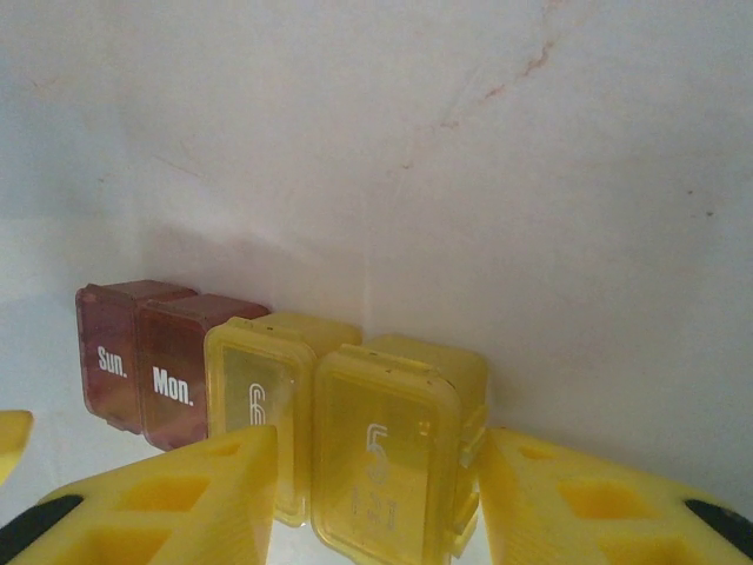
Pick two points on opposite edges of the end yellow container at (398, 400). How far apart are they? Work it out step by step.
True size ≈ 3.1 cm
Opposite edges: (313, 448), (476, 451)
Apparent size = √((476 - 313)² + (451 - 448)²) = 163 px
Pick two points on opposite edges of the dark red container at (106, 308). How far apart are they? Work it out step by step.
True size ≈ 4.1 cm
Opposite edges: (89, 410), (141, 280)
Apparent size = √((141 - 89)² + (410 - 280)²) = 140 px
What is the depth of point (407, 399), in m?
0.08
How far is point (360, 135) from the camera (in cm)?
10.0
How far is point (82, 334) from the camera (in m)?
0.13
